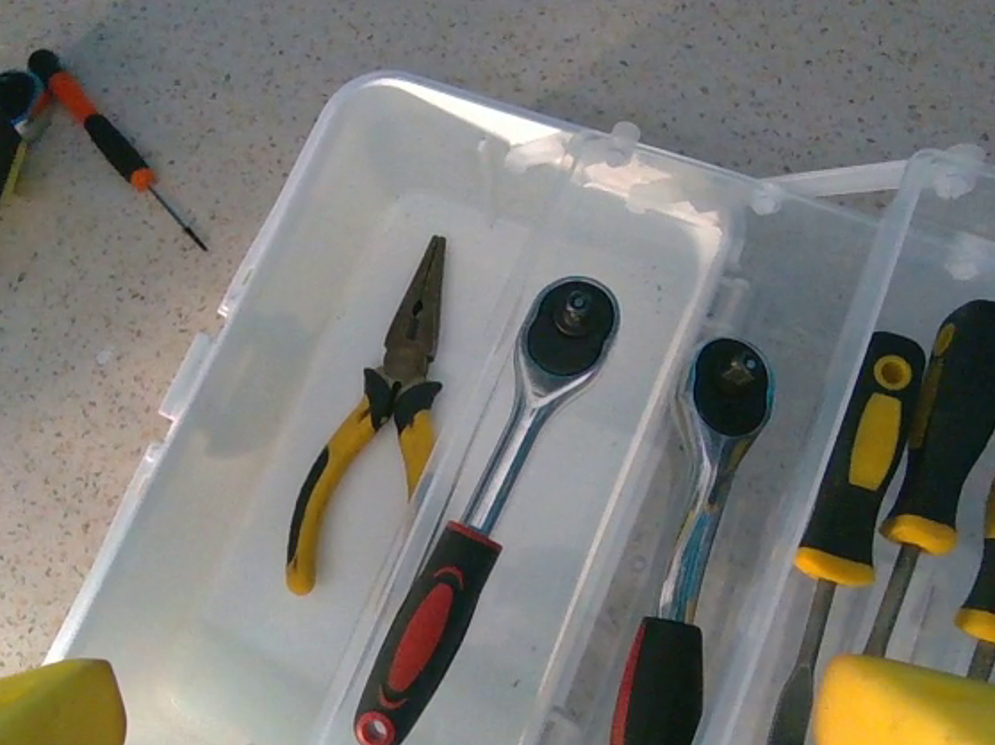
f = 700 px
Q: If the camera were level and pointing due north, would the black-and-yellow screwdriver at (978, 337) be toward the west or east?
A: East
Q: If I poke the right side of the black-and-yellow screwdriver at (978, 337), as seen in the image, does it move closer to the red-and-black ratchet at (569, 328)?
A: Yes
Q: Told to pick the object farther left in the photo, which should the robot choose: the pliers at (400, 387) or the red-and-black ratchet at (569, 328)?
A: The pliers
